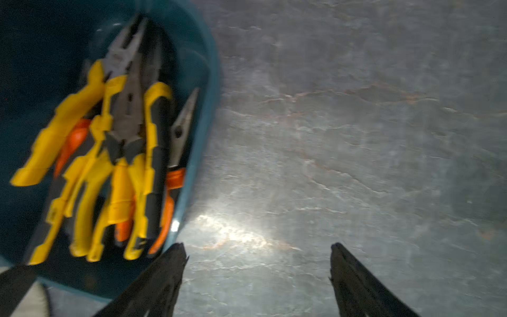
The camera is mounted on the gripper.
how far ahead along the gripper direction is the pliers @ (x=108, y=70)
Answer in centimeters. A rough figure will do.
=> 11
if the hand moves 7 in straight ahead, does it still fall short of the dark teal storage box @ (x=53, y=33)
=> No
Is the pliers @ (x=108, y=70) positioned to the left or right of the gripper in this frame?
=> left
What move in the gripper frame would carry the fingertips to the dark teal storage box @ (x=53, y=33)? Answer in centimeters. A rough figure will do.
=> left: 17; up: 11; forward: 12
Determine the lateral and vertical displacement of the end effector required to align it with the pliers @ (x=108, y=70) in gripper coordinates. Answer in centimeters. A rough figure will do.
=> left: 13; up: 8
